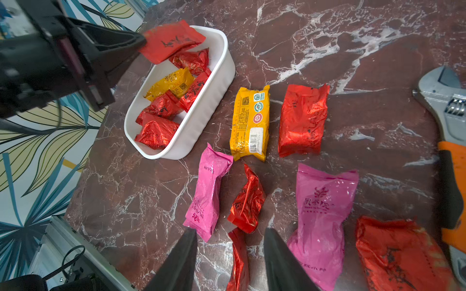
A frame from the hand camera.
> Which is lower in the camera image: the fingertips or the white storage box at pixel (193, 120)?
the fingertips
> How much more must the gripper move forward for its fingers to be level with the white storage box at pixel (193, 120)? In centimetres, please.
roughly 20.2 cm
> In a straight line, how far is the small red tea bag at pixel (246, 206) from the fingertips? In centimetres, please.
roughly 13.1 cm
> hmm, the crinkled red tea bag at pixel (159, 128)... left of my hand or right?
left
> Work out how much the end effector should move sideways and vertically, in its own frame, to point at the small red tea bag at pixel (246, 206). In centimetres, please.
2.3 cm to the right, 8.2 cm down
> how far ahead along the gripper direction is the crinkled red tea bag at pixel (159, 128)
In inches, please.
roughly 8.7 in
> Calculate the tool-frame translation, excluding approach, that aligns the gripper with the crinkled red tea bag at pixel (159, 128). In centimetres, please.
13.2 cm to the left, 2.6 cm down
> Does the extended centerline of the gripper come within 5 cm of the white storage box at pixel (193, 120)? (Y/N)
N
